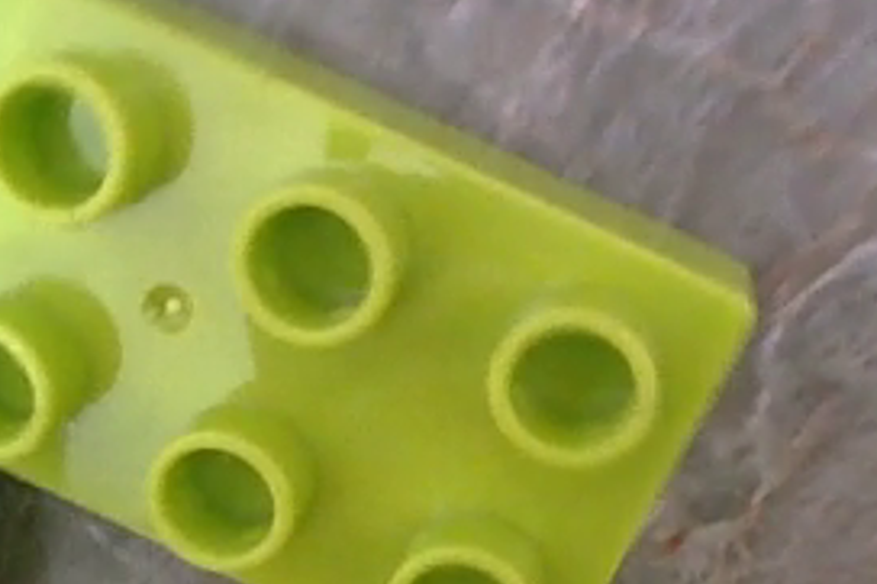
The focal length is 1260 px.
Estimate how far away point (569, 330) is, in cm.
7.2
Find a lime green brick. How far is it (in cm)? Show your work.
Location: (166, 272)
Opposite edges: (72, 498), (276, 52)
Size in pixels = sqrt((276 - 72)^2 + (498 - 52)^2) = 490 px
True size: about 3.2 cm
Distance from the camera = focal length * true size / size in pixels = 1260 * 3.2 / 490 = 8.2 cm
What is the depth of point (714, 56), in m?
0.076
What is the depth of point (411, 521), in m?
0.080
